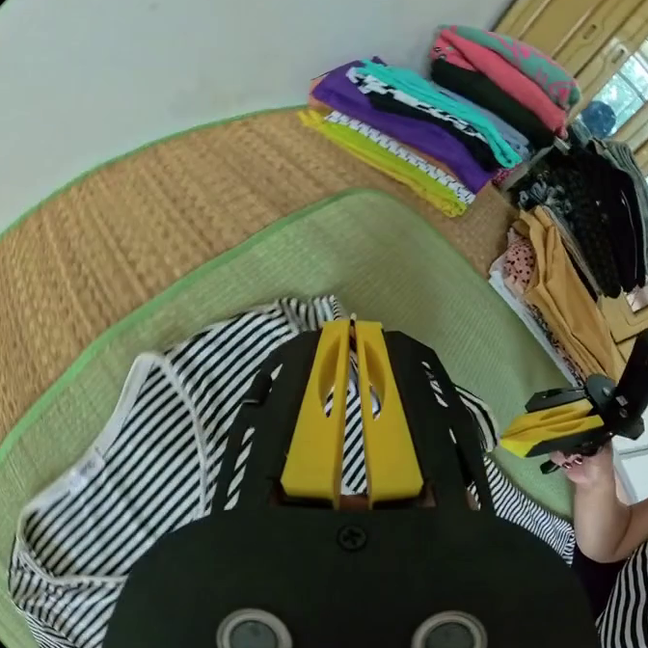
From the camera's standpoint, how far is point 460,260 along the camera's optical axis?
378 mm

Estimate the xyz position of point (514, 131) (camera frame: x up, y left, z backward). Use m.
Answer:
(0.433, -0.402, -0.411)

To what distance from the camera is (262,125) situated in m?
0.370

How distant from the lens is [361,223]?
342mm

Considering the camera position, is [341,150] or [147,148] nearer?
[147,148]

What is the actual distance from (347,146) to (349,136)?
0.019 m

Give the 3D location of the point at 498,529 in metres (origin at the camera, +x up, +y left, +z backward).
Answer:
(-0.045, -0.037, -0.040)

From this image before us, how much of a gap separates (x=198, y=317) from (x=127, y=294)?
3.07 inches

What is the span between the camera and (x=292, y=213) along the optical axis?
31.5cm

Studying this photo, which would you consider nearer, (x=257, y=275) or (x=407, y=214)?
(x=257, y=275)

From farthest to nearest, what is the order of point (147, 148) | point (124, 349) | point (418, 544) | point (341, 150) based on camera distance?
point (341, 150)
point (147, 148)
point (124, 349)
point (418, 544)

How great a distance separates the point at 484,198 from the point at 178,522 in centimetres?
72.2

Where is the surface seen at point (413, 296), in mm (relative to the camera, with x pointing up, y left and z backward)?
(34, -109, -319)

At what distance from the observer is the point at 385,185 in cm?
39.9

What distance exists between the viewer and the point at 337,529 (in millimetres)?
47

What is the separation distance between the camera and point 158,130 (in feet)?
0.908

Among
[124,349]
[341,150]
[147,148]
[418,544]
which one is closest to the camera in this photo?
[418,544]

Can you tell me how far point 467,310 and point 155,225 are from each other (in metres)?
0.401

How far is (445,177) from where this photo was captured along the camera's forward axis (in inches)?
15.33

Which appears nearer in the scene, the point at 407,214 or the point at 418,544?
the point at 418,544

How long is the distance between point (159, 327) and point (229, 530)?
220mm

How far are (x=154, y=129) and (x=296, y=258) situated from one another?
0.913ft

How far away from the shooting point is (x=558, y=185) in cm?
41.8
